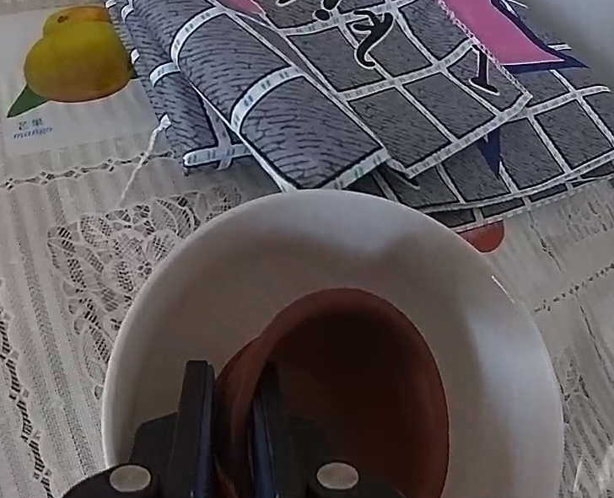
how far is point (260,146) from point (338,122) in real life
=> 2.6 centimeters
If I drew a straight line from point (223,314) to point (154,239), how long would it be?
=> 6.5 centimeters
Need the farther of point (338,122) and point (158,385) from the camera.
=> Point (338,122)
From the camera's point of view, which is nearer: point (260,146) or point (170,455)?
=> Point (170,455)
